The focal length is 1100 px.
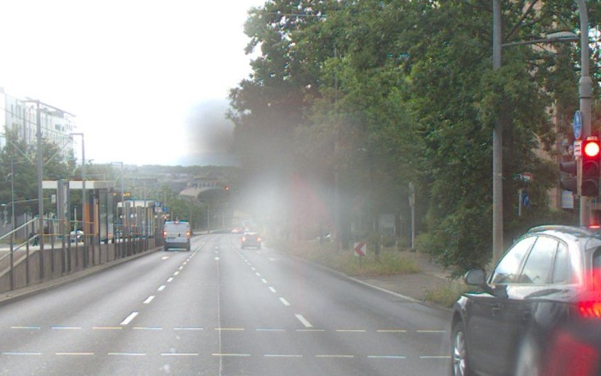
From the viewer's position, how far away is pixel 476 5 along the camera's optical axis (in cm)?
2681

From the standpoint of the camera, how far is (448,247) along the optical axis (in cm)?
2543

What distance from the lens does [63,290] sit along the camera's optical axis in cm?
3085

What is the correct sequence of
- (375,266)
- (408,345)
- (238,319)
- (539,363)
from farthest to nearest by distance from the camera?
(375,266) > (238,319) > (408,345) > (539,363)

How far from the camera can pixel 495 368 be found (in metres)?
10.1

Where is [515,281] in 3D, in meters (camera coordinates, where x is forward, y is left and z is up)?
(10.57, -2.04, -0.85)

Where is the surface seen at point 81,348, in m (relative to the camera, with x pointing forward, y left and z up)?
(15.50, 3.12, -2.18)

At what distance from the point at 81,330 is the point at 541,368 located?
424 inches

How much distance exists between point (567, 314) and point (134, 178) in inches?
2474

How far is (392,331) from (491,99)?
509cm

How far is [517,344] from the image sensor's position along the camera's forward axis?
961cm

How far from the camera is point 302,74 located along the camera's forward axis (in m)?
53.2

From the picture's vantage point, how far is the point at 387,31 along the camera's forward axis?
22.5m

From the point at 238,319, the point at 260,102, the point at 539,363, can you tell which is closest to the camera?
the point at 539,363

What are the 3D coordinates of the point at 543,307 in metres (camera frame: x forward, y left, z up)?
(8.08, -1.75, -0.82)

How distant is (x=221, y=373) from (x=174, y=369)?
23.5 inches

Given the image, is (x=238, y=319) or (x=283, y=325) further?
(x=238, y=319)

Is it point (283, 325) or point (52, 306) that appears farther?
point (52, 306)

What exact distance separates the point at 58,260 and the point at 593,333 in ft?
98.0

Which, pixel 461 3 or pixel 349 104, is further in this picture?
pixel 349 104

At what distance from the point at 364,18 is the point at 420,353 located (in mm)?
10099

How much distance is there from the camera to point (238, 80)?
53509 millimetres

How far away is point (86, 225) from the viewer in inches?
1854
